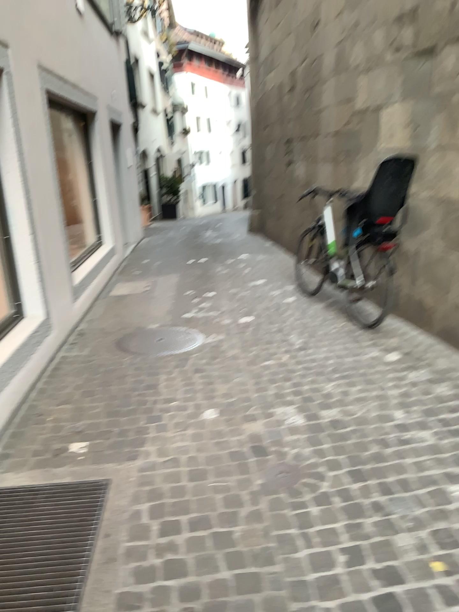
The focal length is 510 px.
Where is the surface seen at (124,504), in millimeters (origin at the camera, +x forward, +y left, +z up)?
(2250, 469, -884)

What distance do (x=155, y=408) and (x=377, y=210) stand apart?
217 centimetres

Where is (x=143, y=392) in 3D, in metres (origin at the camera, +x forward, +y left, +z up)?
(3.29, 0.56, -0.57)

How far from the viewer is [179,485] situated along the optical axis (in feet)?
7.71

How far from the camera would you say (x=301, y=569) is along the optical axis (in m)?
1.84

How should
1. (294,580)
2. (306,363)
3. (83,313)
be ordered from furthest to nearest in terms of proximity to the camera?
(83,313), (306,363), (294,580)

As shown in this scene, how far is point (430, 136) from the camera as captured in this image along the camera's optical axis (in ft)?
11.9

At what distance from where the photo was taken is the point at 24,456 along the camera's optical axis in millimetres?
2643

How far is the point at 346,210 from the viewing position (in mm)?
4066

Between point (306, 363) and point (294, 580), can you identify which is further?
point (306, 363)

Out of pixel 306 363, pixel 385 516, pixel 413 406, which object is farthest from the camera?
pixel 306 363

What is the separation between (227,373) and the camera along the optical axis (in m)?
3.50

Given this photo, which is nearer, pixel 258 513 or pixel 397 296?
pixel 258 513

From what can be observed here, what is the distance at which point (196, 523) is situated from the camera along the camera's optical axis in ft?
6.89

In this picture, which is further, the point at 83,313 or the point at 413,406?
the point at 83,313

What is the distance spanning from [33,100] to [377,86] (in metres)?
2.84

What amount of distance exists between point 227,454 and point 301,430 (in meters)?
0.43

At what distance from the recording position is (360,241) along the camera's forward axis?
13.2 ft

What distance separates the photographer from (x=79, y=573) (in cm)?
190

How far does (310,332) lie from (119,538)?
95.8 inches

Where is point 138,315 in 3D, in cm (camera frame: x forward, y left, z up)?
(482, 87, -11)

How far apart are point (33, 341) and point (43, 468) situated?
3.88 ft

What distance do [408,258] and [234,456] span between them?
222cm
